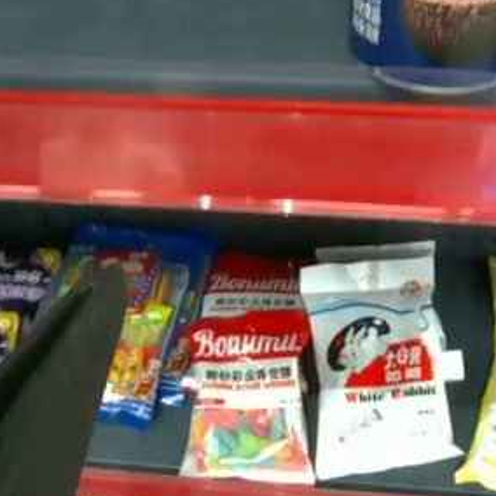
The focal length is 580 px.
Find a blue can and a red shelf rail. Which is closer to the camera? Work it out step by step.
Blue can: pixel (420, 30), depth ≈ 18.4 cm
Red shelf rail: pixel (378, 161), depth ≈ 20.7 cm
Compare the depths: 18.4 < 20.7
Closer to the camera: blue can
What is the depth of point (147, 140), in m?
0.211
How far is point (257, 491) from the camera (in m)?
0.546
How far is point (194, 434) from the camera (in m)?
0.560
